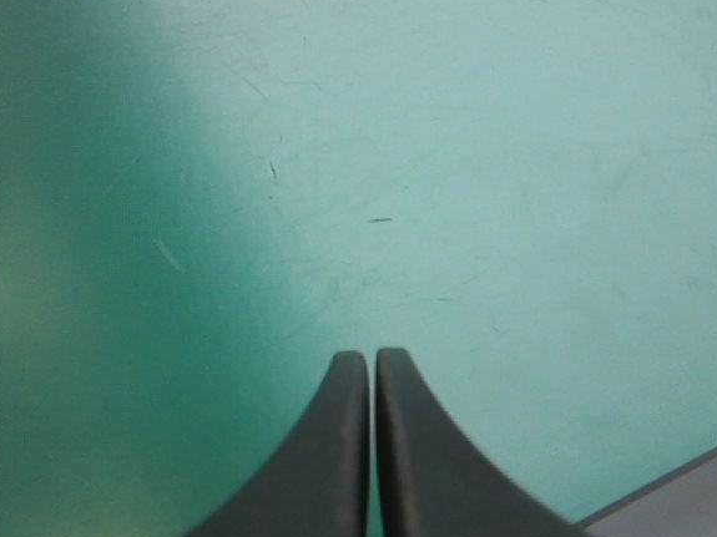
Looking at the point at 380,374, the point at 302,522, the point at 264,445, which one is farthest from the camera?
the point at 264,445

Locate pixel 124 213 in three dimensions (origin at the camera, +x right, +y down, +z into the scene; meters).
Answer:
(-0.095, -0.022, 0.251)

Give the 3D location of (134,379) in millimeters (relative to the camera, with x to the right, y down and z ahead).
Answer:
(-81, 40, 229)

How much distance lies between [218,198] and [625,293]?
0.162 meters

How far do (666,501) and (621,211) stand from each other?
0.104 m

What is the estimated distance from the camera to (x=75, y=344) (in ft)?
0.770

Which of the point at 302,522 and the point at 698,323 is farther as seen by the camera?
the point at 698,323

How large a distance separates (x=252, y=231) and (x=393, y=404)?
0.534 ft

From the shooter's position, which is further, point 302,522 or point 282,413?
point 282,413

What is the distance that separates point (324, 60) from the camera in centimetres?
27.2

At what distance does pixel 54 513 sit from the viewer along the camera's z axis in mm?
216

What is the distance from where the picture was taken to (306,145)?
0.848 ft

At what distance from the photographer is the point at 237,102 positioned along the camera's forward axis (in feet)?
0.875

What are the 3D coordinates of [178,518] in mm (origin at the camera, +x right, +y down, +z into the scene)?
(-60, 83, 214)

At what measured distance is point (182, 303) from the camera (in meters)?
0.237

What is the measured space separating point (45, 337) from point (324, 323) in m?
0.105

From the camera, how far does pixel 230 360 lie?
0.229m

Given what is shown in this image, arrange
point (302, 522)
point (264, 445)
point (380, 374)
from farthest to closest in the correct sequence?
point (264, 445) > point (380, 374) > point (302, 522)

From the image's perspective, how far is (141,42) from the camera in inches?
11.00

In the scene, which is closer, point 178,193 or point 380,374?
point 380,374

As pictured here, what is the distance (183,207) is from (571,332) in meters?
0.158

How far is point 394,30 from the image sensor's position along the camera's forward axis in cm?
27.6

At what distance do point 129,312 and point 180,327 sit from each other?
0.83 inches
